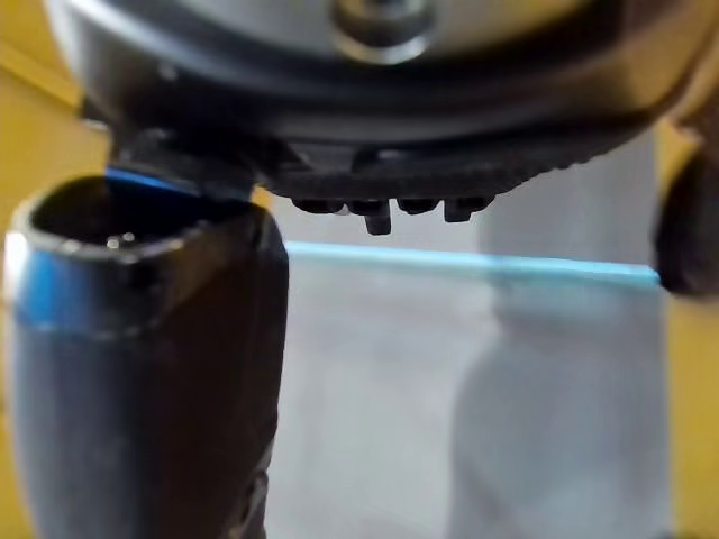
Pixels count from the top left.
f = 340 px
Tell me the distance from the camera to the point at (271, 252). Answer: About 6.0 centimeters.
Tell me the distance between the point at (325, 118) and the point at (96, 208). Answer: About 3.4 centimeters.
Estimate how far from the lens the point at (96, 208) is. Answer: About 4.7 centimeters.
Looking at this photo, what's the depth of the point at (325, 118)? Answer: About 4.4 centimeters.
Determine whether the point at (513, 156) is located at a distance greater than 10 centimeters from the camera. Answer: Nope.
